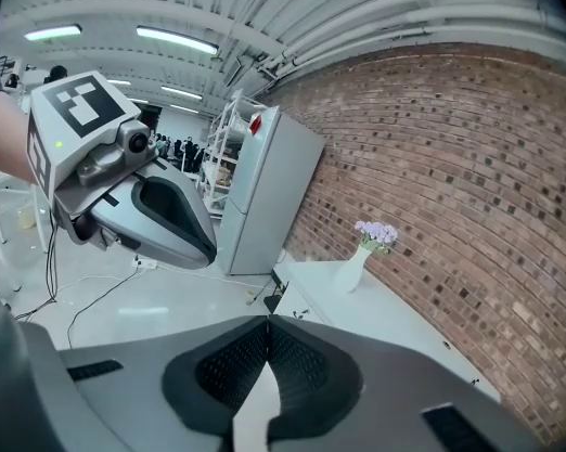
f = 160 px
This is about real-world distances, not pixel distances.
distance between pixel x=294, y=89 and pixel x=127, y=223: 283.9 centimeters.
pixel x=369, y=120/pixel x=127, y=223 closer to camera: Pixel x=127, y=223.
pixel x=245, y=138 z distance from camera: 146.4 centimeters.
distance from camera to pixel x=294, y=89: 206.6 centimeters.
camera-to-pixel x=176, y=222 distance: 15.0 centimeters.
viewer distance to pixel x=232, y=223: 147.9 centimeters.
